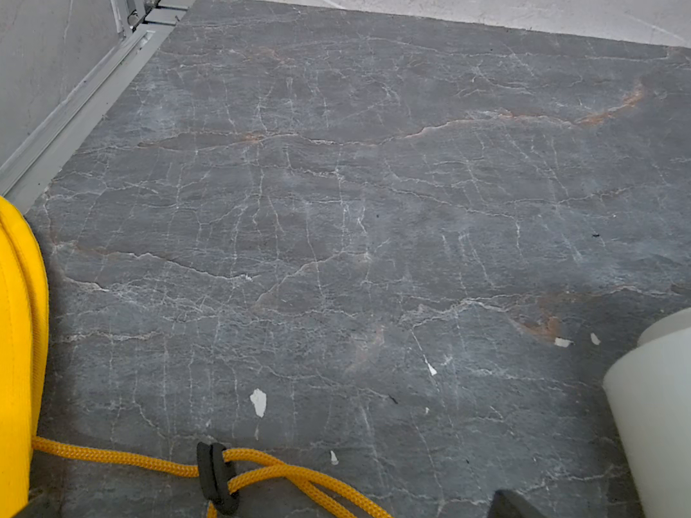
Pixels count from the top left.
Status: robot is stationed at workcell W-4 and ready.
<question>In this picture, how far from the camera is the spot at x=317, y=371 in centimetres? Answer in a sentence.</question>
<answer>The spot at x=317, y=371 has a depth from the camera of 17.4 cm.</answer>
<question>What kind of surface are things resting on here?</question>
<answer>They are on a dark grey, marble-patterned surface with pale veins and a few rusty streaks.</answer>
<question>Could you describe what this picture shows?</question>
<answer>A grey marble-look surface with small white flakes on it, a yellow item at the left, a yellow-orange cord with a dark toggle at the bottom, and a white rounded object at the right.</answer>
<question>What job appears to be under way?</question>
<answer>Unclear, perhaps handling a yellow item with a cord</answer>
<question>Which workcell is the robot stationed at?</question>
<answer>The robot is stationed at workcell W-4.</answer>
